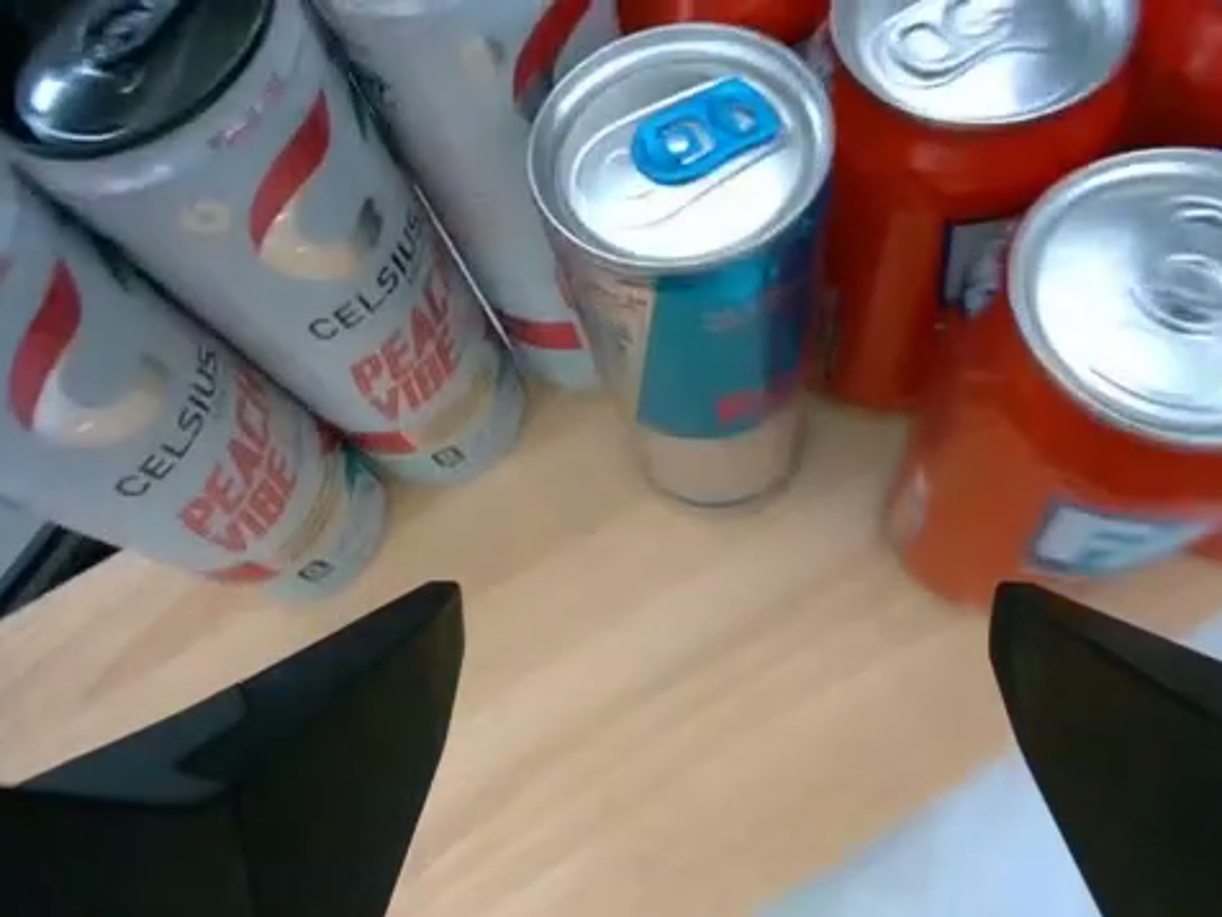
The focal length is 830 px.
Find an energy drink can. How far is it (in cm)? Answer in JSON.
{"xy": [699, 245], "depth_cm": 13.5}
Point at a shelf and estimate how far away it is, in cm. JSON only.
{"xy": [663, 640], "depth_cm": 24.5}
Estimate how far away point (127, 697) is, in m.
0.26
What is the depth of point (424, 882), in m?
0.23
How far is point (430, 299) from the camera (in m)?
0.20
